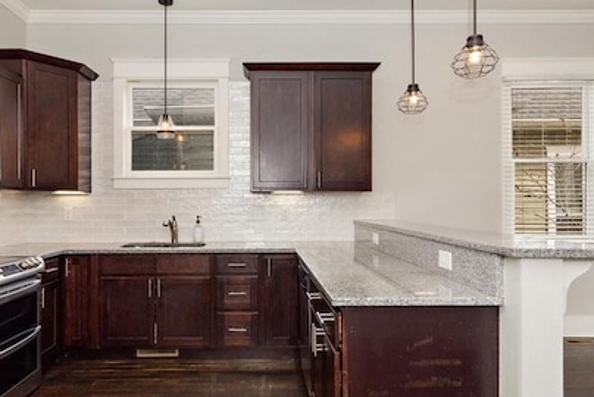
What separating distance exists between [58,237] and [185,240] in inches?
47.0

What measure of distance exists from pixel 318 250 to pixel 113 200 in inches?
80.7

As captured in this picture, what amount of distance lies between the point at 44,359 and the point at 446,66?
426 centimetres

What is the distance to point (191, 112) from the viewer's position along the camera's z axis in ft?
14.1

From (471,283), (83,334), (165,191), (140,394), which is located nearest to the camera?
(471,283)

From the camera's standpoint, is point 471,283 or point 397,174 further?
point 397,174

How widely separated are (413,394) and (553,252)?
0.69 m

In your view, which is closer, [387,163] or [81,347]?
[81,347]

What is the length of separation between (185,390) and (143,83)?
9.18ft

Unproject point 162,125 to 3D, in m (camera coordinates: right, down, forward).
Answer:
(-1.07, -0.57, 3.53)

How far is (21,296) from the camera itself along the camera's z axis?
2.66 m

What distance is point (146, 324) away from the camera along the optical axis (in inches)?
138

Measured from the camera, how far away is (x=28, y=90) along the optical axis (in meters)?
3.43

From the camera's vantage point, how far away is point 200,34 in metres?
4.28

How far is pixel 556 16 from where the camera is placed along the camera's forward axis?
14.8ft

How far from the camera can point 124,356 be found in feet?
11.7

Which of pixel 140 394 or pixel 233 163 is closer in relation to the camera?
pixel 140 394

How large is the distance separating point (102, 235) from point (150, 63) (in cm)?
168

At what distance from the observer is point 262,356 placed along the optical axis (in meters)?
3.65

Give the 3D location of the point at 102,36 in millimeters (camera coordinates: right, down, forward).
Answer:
(-1843, -1526, 4206)

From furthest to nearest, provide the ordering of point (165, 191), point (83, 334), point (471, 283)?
point (165, 191)
point (83, 334)
point (471, 283)

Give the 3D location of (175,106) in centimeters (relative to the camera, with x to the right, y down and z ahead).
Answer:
(-117, -88, 431)

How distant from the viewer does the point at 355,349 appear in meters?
1.68
